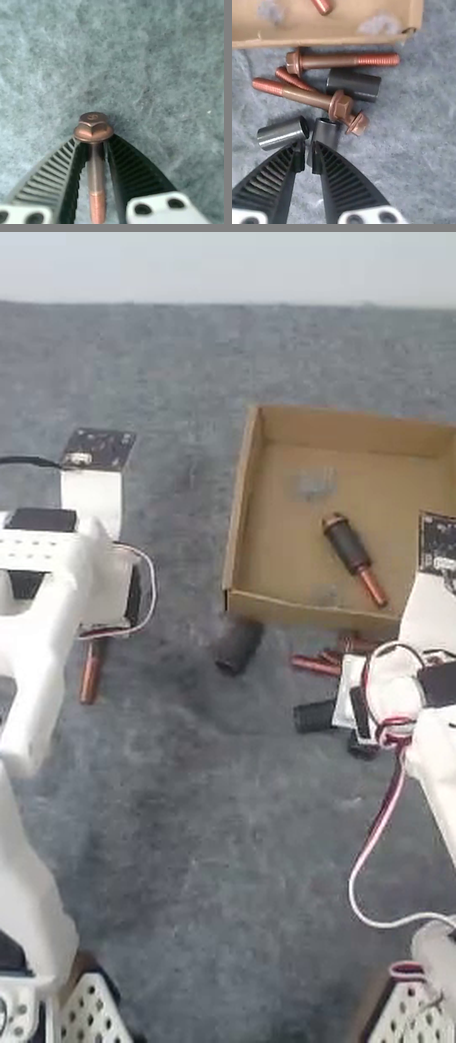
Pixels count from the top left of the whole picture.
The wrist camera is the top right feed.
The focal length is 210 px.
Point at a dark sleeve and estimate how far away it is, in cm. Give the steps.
Position in the image: (354, 85)
Endpoints: (327, 78), (378, 89)
Apparent span = sqrt((378 - 327)**2 + (89 - 78)**2) = 52 px
Physical span ~ 3.4 cm
Distance = focal length * physical span / apparent span = 210 * 3.4 / 52 = 13.7 cm
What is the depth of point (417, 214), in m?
0.16
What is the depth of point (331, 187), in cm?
9.3
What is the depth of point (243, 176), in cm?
17.5
